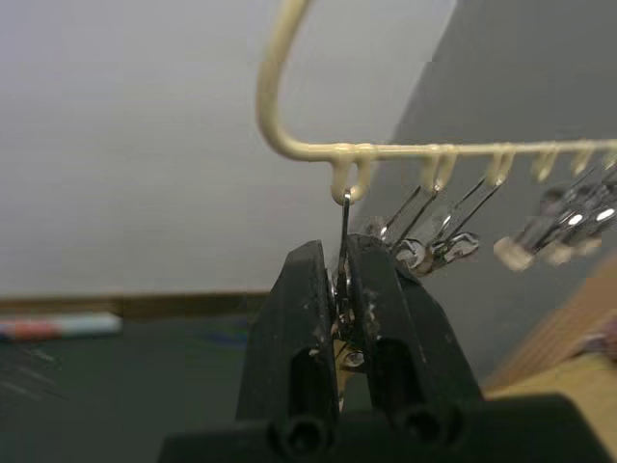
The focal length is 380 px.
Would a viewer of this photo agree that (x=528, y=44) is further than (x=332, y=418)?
Yes

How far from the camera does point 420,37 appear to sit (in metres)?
0.834

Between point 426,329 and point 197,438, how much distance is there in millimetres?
42

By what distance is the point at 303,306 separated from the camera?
0.076 metres

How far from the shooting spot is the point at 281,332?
71 mm

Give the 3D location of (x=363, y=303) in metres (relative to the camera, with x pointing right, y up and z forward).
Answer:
(0.010, -0.014, 0.073)

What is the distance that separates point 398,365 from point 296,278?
3.0cm

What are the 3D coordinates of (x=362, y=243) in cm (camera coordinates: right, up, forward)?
(1.3, -0.4, 9.5)

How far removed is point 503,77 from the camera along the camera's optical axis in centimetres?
73.0

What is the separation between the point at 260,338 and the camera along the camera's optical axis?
72 millimetres

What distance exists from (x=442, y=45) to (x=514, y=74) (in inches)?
7.64

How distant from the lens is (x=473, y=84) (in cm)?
77.9

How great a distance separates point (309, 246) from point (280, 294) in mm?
30

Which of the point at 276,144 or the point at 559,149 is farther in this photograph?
the point at 559,149

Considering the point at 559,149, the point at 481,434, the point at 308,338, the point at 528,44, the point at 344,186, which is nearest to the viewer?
the point at 481,434

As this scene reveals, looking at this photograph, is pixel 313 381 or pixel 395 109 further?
pixel 395 109

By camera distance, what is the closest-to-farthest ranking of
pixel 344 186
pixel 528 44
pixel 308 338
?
pixel 308 338, pixel 344 186, pixel 528 44

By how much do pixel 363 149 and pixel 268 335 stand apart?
0.241 feet

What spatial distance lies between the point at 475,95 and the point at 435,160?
0.730 meters

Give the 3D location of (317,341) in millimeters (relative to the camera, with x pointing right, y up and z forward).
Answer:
(1, -20, 68)

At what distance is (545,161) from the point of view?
0.218 metres

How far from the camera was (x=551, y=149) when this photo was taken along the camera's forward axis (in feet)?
0.698

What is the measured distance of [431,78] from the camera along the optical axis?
2.836 ft
